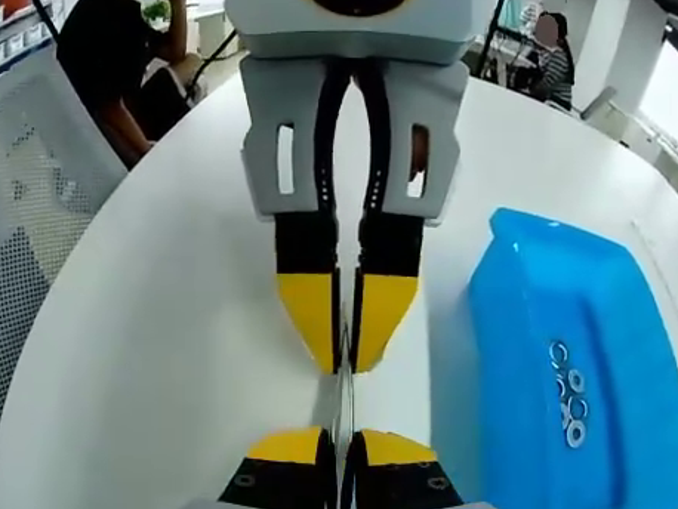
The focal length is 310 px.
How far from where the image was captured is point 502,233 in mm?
132

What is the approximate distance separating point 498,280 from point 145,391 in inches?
6.92

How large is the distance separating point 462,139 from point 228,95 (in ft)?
0.975

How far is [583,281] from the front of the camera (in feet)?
0.537

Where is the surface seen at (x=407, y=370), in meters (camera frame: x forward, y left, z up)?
(0.138, -0.033, -0.054)

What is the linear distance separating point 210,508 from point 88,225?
10.11 inches

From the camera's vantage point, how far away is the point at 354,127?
11.88 inches

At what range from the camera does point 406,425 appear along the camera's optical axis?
0.391ft

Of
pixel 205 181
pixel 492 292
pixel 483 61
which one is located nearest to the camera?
pixel 492 292

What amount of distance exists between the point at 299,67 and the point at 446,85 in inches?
2.06

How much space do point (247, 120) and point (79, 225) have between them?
0.649 ft

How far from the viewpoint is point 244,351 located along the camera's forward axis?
0.451 ft

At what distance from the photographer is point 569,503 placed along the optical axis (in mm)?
85

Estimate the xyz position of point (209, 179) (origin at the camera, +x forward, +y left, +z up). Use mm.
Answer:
(226, 101, 60)

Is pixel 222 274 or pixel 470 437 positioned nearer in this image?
pixel 470 437

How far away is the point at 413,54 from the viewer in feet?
0.289

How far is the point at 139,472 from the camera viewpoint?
9.0cm

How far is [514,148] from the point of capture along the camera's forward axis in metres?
0.329

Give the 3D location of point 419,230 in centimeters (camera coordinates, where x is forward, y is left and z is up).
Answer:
(10.9, -2.9, 0.9)

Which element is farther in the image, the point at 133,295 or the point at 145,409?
the point at 133,295

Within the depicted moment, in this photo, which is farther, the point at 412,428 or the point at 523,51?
the point at 523,51

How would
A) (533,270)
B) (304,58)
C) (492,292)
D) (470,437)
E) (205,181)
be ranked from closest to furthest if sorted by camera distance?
(304,58)
(470,437)
(492,292)
(533,270)
(205,181)

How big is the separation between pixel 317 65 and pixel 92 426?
7.29 inches
